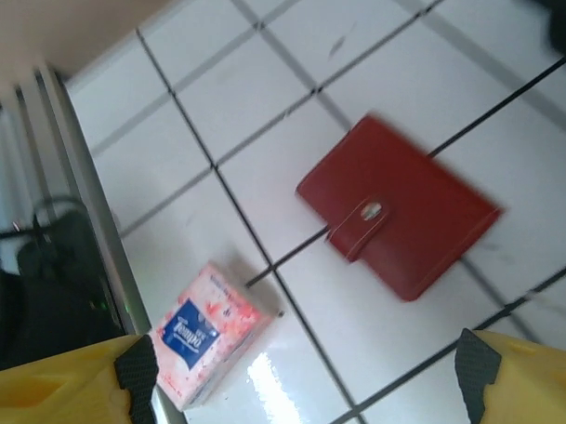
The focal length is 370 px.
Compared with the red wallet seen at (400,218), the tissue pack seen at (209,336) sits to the left in the photo.
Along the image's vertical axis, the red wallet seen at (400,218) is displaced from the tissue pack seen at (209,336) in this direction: up.
